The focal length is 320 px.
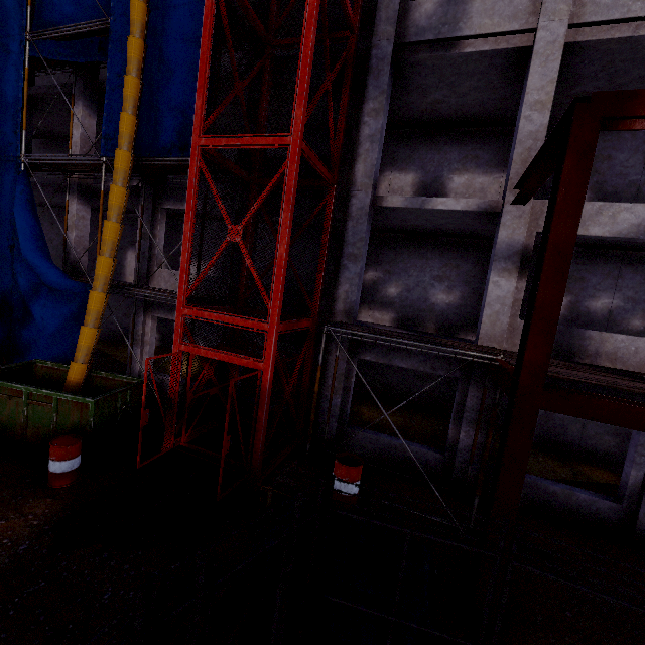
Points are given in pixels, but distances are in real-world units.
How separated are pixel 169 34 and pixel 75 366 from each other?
9.52 meters

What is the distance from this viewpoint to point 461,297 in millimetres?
12289

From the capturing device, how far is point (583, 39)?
7594mm

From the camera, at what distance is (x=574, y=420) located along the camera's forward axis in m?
11.3

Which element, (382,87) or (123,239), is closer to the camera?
(382,87)

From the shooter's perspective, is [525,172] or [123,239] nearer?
[525,172]

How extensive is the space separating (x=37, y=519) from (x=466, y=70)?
47.6ft

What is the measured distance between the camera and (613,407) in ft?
14.3

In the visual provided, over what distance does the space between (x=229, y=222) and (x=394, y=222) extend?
19.7 feet

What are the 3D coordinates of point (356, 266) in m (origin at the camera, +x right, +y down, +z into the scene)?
(0.98, -1.62, 9.36)

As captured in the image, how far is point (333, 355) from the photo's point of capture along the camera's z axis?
973 centimetres

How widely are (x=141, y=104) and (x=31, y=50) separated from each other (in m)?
5.85

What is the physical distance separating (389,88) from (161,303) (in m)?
10.3

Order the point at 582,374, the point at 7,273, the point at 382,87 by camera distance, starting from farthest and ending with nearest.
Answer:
the point at 7,273, the point at 382,87, the point at 582,374

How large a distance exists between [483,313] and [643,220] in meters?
3.88

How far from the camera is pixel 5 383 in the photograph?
766 centimetres

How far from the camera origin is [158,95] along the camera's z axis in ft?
30.2

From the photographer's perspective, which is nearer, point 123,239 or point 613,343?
point 613,343

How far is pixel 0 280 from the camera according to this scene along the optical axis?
12.1 m

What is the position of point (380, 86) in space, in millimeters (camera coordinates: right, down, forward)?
(1595, -6504, 8875)

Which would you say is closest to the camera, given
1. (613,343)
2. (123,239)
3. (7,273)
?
(613,343)

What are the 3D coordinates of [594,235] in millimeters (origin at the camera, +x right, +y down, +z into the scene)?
(6399, -2054, 7598)

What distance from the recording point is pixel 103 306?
29.7ft
